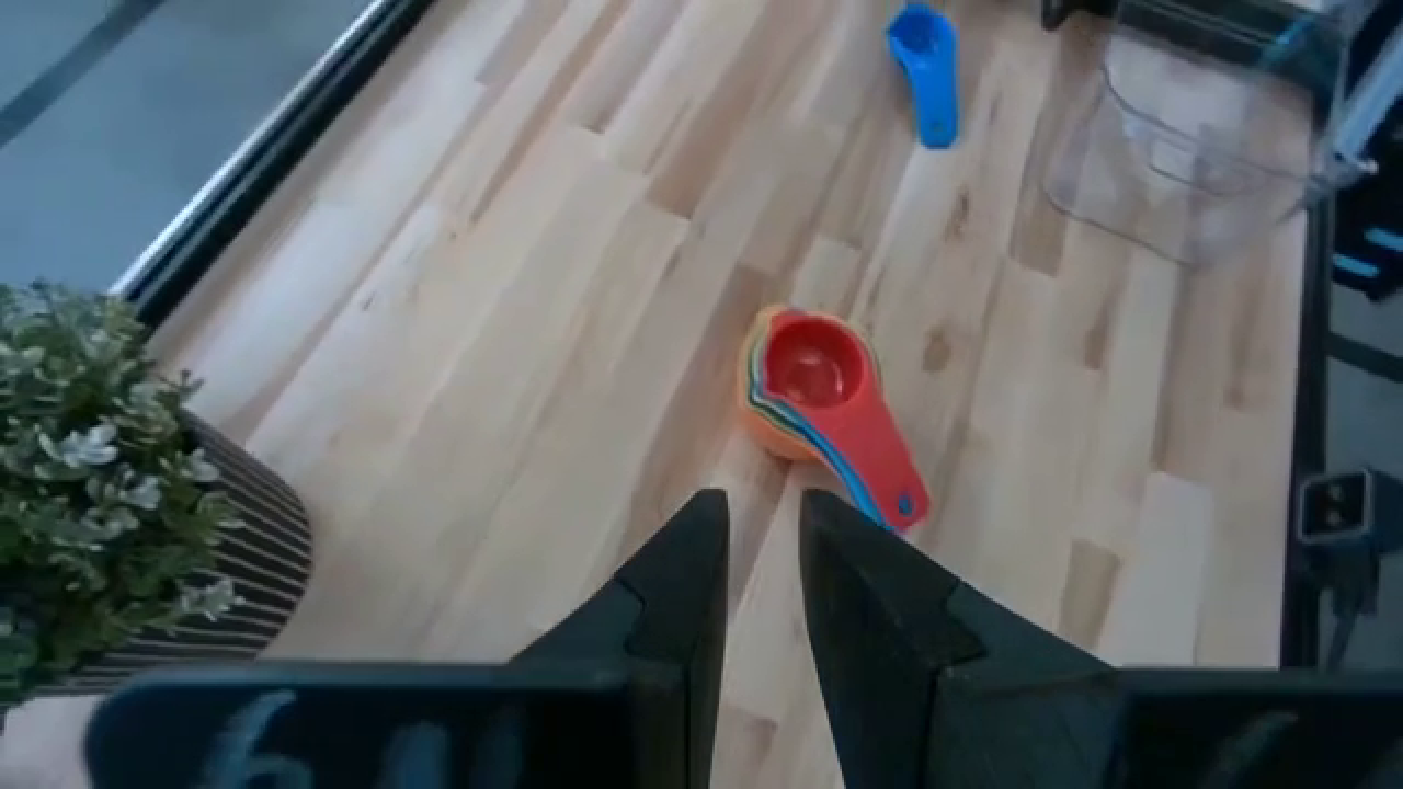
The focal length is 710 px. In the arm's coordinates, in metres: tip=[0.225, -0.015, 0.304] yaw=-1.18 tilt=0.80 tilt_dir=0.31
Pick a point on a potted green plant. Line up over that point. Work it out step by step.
Potted green plant: at (154, 524)
Spot straight below the gripper: (677, 682)
Error right in the picture ≈ -0.199 m
Error up in the picture ≈ 0.040 m
Picture right, in the arm's axes = (cos(yaw), sin(yaw)) = (cos(-1.18), sin(-1.18)) = (0.381, -0.925)
Picture up, in the arm's axes = (-sin(yaw), cos(yaw)) = (0.925, 0.381)
Move = error right × picture right + error up × picture up = -0.199 × (0.381, -0.925) + 0.040 × (0.925, 0.381) = (-0.039, 0.199) m
Target = tip + move = (0.225, -0.015) + (-0.039, 0.199) = (0.186, 0.184) m
Length of the move = √((-0.039)² + 0.199²) = 0.203 m
Lined up already (within 0.02 m)? 0.203 ≥ 0.02, so no
